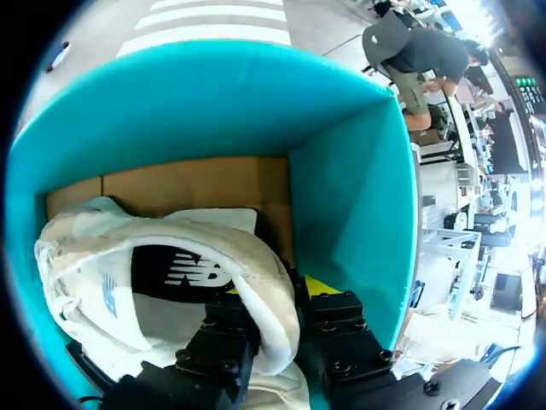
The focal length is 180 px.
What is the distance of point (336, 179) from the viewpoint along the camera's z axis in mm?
116

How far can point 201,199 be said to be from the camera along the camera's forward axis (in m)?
0.16

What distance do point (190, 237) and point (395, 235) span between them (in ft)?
0.31

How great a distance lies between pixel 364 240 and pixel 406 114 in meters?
1.34

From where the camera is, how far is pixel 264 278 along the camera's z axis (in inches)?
2.71

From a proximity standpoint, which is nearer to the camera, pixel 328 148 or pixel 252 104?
pixel 252 104

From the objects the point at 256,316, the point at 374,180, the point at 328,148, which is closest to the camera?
the point at 256,316

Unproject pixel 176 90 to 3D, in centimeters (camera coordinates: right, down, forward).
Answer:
(-4.4, -4.8, 5.0)

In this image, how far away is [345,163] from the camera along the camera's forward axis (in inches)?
4.11

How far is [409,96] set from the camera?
0.77 meters

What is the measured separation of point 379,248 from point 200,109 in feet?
0.38

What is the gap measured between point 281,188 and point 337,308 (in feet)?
0.45

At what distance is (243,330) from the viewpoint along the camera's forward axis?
0.06 meters

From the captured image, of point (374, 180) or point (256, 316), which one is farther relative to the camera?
point (374, 180)

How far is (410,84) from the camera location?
703 mm

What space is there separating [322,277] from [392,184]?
10.0 cm

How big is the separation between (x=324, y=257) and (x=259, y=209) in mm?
79

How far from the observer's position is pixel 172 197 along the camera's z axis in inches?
5.77

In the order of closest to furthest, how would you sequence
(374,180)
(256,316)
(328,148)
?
(256,316)
(374,180)
(328,148)

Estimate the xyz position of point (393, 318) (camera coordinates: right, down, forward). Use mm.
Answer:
(62, 61, 75)

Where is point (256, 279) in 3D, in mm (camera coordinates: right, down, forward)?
(-11, 28, 67)

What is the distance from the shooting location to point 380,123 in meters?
0.07
